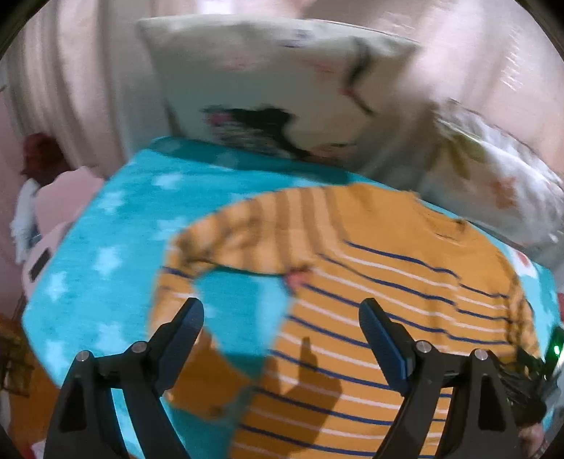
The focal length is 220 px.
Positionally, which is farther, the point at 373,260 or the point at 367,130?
the point at 367,130

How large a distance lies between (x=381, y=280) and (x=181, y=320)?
22.9cm

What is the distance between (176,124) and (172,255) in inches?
11.79

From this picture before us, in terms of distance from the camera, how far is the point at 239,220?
0.25 metres

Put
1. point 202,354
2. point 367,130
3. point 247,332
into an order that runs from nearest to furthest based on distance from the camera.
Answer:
1. point 202,354
2. point 247,332
3. point 367,130

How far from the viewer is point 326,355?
0.656 ft

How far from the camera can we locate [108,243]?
0.848 ft

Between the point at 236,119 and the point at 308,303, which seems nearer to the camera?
the point at 308,303

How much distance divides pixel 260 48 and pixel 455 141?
0.31m

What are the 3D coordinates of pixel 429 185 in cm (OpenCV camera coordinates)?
(28.3, -8.8, 35.4)

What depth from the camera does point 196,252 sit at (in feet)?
0.74

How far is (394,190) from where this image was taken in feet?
1.19

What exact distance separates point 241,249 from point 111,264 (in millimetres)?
194

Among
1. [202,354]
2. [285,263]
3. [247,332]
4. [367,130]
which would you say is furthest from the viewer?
[367,130]

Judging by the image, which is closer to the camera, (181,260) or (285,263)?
(181,260)

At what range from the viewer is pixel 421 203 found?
34.8 centimetres

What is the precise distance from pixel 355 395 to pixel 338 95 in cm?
34.3

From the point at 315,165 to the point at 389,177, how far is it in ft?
0.58

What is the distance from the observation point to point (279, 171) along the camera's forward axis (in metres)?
0.36

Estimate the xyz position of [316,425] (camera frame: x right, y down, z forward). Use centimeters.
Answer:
(3.4, 18.8, 15.2)

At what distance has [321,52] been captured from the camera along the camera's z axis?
0.609 feet

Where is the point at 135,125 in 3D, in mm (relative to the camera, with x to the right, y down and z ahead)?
(-314, -227, 366)

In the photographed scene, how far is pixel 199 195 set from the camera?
322 mm
